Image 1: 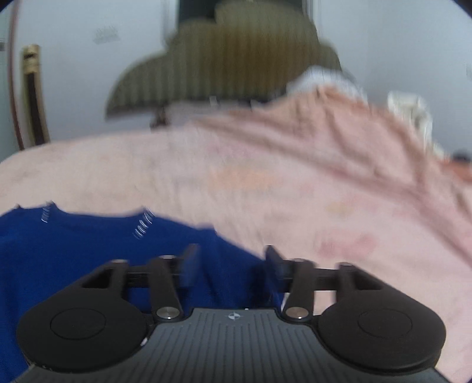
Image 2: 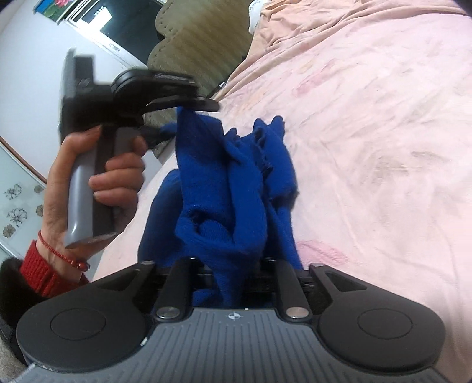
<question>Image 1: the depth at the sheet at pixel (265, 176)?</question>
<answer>0.330 m from the camera.</answer>
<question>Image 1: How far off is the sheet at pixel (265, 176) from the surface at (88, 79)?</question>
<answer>It's about 1.343 m.</answer>
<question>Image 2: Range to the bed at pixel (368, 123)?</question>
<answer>Maybe 0.137 m.</answer>
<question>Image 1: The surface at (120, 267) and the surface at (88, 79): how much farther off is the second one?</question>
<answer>My estimate is 0.910 m.</answer>
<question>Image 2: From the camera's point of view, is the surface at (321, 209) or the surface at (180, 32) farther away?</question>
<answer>The surface at (180, 32) is the farther one.</answer>
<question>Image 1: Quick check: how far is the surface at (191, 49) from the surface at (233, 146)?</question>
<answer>1.069 m or so.</answer>
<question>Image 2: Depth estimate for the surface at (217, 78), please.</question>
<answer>Approximately 1.381 m.</answer>
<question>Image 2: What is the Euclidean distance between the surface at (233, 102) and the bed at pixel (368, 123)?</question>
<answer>They're about 0.440 m apart.</answer>
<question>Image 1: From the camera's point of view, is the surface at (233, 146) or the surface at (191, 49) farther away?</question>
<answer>the surface at (191, 49)</answer>
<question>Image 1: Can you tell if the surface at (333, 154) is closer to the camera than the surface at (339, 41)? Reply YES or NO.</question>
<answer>YES.</answer>
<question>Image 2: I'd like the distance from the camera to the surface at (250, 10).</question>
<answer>Roughly 0.617 m from the viewpoint.</answer>
